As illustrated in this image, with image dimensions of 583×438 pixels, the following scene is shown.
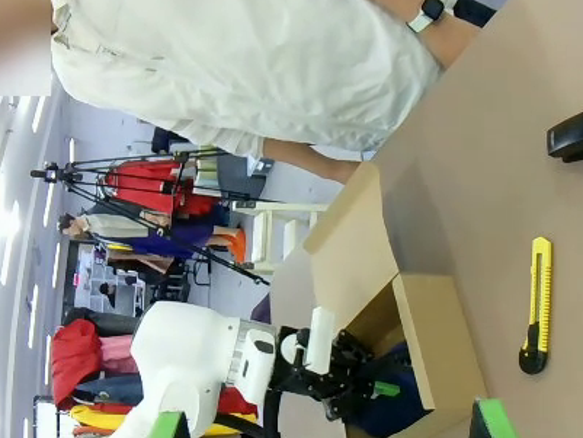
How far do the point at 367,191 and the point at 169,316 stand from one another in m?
0.334

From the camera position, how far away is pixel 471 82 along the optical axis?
67.4 cm

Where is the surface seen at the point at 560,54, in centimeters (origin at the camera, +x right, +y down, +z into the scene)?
(29.8, -19.1, 52.1)

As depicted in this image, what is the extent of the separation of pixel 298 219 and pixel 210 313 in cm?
248.3

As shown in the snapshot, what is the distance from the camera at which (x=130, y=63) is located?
0.783m

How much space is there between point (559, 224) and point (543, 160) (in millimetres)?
77

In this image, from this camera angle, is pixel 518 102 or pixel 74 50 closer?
pixel 518 102

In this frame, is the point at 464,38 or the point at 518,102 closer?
the point at 518,102

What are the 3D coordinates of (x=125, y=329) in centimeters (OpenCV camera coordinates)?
(-76.0, 49.1, 229.1)

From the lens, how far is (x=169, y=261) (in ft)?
17.580

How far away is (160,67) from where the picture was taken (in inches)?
31.12

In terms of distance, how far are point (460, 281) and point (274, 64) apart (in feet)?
1.387

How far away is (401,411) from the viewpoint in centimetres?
67.4

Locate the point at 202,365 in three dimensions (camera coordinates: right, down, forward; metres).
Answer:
(-0.111, 0.179, 0.626)

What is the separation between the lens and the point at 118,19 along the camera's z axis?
726mm

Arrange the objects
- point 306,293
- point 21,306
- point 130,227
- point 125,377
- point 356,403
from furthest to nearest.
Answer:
point 21,306 → point 130,227 → point 125,377 → point 306,293 → point 356,403

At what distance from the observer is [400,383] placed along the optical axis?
0.657m

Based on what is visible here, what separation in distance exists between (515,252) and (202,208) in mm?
3824

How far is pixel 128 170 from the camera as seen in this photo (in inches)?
157.13

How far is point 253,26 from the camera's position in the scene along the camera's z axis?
2.458ft

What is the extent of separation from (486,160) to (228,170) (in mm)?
3605

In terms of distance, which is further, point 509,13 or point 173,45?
point 173,45

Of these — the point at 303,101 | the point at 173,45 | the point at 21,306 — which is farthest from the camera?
the point at 21,306
